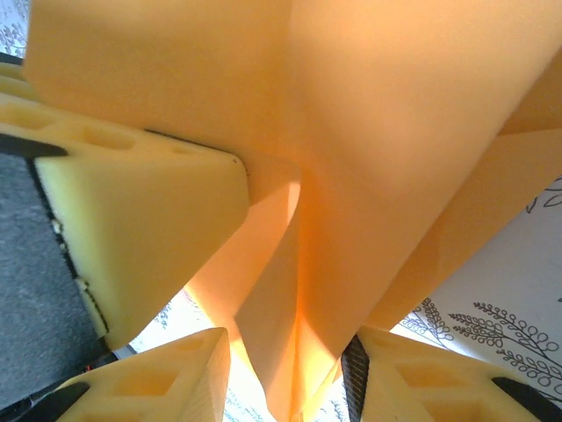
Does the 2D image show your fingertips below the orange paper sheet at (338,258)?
Yes

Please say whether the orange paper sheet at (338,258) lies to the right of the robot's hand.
Yes

